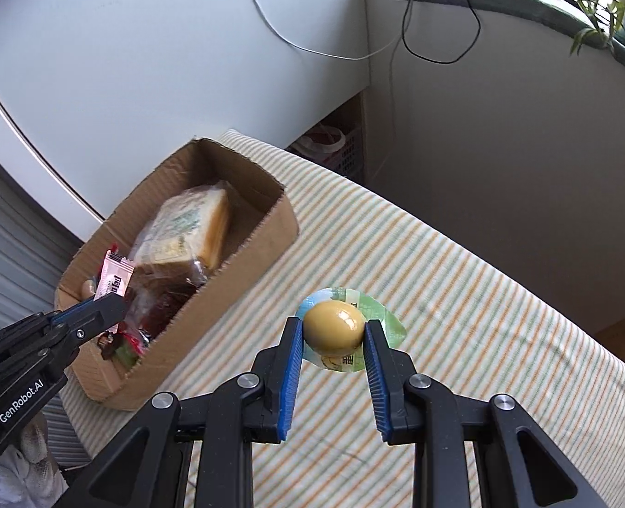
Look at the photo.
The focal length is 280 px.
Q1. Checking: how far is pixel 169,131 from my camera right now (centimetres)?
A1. 31.3

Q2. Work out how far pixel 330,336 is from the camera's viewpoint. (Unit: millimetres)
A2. 114

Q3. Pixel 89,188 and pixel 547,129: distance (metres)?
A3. 0.704

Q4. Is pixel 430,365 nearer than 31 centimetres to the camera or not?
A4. yep

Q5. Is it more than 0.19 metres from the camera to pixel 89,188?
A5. yep

